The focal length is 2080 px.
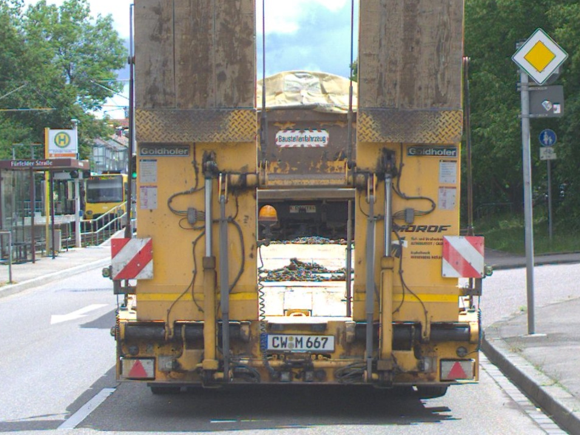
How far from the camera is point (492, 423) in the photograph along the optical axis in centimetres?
1425

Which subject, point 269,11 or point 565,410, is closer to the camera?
point 269,11

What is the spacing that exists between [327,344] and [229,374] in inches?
29.3

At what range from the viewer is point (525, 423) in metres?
14.4

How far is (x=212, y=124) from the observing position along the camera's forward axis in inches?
543

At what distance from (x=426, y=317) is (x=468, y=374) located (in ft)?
1.75

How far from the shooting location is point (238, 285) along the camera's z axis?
13817 mm

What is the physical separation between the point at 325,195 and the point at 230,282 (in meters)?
11.0

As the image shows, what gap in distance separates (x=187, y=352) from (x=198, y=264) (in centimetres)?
62

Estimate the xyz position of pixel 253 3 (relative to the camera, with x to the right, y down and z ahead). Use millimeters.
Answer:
(-240, -1394, 13675)

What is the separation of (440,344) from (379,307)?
0.48 meters

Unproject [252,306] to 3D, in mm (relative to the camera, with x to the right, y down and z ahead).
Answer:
(-252, 593, 13946)

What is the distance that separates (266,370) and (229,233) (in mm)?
958

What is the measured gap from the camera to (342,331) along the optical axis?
14081mm

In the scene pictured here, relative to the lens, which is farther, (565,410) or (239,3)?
(565,410)

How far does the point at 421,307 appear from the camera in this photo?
550 inches

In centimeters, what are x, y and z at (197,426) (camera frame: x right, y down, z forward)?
(-63, 142, 1417)

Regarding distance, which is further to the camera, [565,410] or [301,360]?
[565,410]

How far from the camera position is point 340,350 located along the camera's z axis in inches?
561

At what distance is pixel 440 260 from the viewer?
550 inches

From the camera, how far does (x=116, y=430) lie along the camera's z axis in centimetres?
1390
